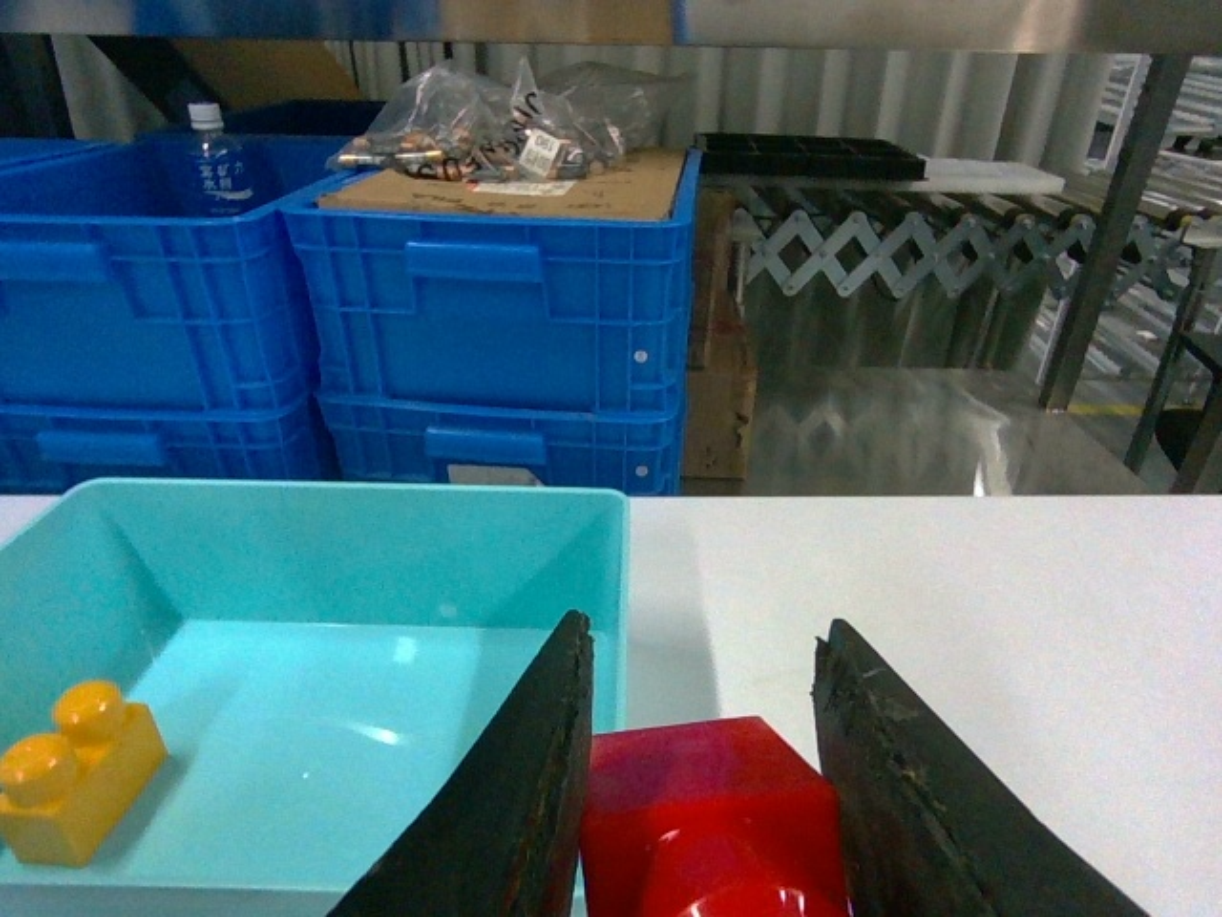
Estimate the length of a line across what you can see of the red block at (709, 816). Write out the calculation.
Physical size ≈ 2.8 cm
Opposite edges: (583, 816), (839, 816)
Size in the image = 839 − 583 = 256 px
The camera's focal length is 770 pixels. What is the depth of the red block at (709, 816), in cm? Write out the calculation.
Depth = focal length × physical size ÷ size in the image = 770 × 2.8 ÷ 256 = 8.4 cm
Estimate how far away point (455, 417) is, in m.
0.65
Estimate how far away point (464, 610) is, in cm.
46.7
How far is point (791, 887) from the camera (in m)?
0.08
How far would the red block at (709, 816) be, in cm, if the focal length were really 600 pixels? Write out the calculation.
Depth = focal length × physical size ÷ size in the image = 600 × 2.8 ÷ 256 = 6.6 cm
